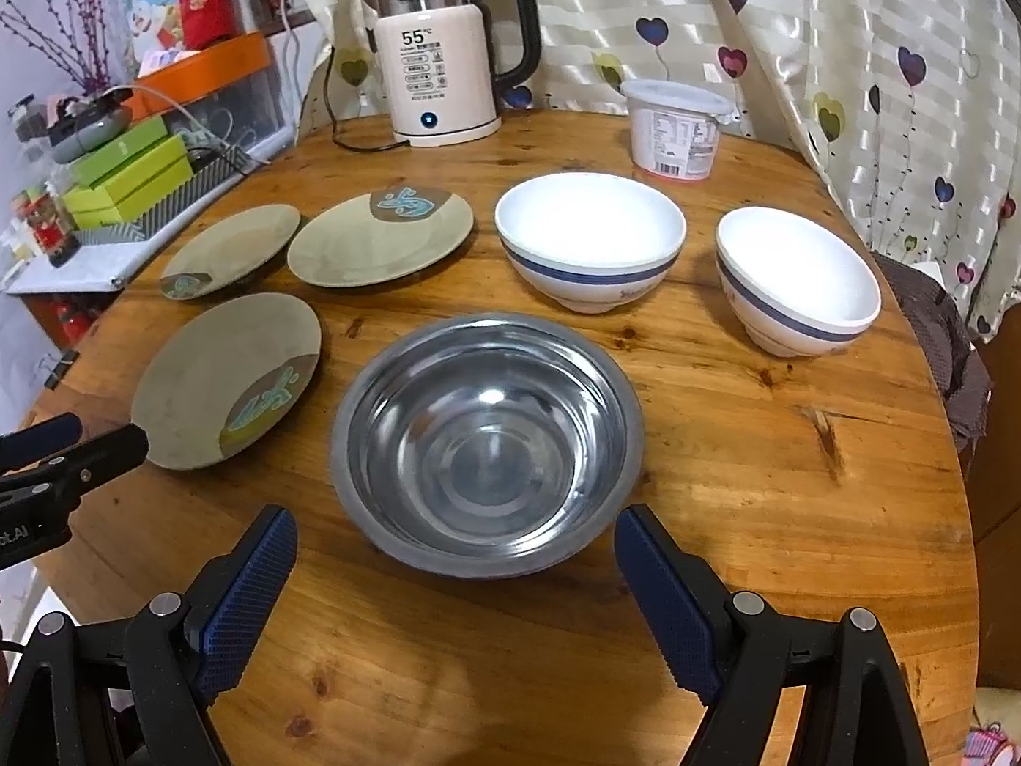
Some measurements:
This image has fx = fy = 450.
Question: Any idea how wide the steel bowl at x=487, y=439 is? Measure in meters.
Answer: 0.128 meters or so.

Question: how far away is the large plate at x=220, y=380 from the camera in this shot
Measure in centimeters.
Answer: I'd estimate 27.6 centimeters.

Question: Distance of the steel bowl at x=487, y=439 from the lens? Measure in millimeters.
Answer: The steel bowl at x=487, y=439 sits about 221 millimeters away.

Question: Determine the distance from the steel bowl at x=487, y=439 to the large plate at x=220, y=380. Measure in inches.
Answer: roughly 7.3 inches

